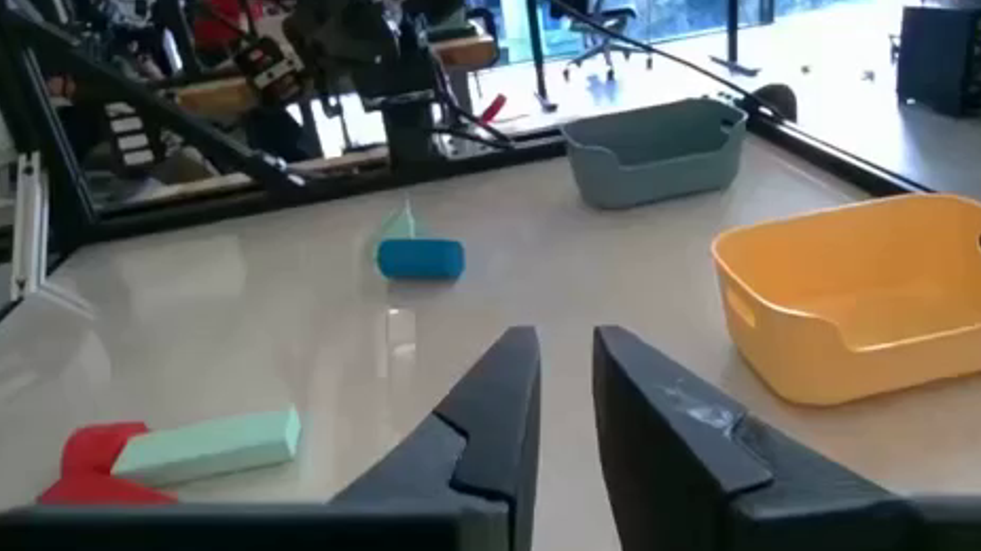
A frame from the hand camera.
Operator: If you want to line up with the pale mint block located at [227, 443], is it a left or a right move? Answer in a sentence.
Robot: For alignment with the pale mint block located at [227, 443], the direction of travel is left.
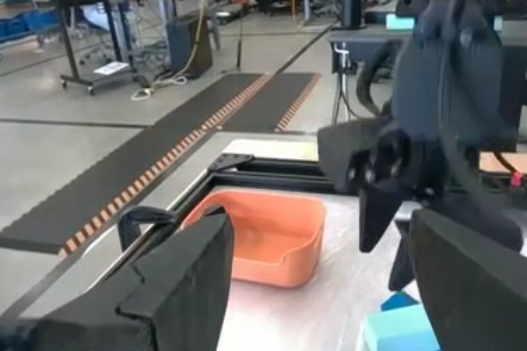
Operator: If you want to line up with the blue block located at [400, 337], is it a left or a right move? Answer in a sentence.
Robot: For alignment with the blue block located at [400, 337], the direction of travel is right.
